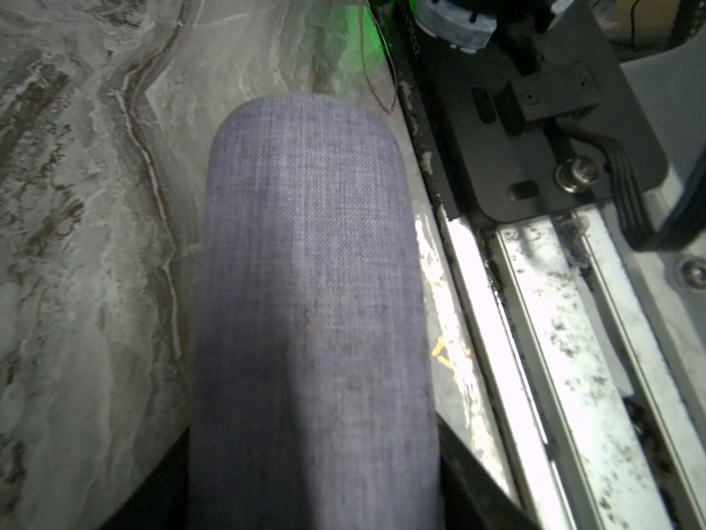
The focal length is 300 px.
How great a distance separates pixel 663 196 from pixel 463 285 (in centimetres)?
7.7

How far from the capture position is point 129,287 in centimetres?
11.3

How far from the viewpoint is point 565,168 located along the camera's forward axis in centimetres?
11.2

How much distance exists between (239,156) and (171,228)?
0.216 feet

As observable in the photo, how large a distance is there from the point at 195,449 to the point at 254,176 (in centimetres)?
6.1

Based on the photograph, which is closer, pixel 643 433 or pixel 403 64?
pixel 643 433

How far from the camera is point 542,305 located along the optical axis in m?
0.12

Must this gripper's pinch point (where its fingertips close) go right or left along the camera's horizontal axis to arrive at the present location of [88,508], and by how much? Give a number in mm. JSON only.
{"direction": "left", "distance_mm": 45}

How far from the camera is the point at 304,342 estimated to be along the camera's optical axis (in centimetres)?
6.4

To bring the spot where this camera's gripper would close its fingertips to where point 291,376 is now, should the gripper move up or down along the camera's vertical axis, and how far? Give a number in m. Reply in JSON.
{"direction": "up", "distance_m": 0.026}

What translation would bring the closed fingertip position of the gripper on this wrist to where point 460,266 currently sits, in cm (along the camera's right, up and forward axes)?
(4.9, 4.7, 2.1)

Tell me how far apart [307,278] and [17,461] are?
0.448 feet

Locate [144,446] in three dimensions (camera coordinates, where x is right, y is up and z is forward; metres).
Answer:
(-0.055, -0.045, 0.075)

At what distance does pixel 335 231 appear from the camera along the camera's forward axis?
0.234 ft

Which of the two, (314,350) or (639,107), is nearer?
(314,350)

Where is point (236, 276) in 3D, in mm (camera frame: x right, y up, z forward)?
(-28, -3, 68)

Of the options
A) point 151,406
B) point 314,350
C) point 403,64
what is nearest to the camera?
point 314,350

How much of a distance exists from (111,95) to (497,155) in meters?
0.17

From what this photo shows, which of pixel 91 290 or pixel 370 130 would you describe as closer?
pixel 370 130

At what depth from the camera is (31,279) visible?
113mm

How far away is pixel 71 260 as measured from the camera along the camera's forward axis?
4.51 inches

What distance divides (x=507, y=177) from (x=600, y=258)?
0.147 ft

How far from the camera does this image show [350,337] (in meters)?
0.07

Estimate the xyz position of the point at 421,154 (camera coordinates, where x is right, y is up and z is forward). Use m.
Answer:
(0.028, 0.043, 0.125)

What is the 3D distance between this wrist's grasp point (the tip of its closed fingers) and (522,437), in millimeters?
67

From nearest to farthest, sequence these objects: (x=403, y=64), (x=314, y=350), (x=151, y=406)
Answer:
1. (x=314, y=350)
2. (x=151, y=406)
3. (x=403, y=64)

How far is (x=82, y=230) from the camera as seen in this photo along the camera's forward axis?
0.384 feet
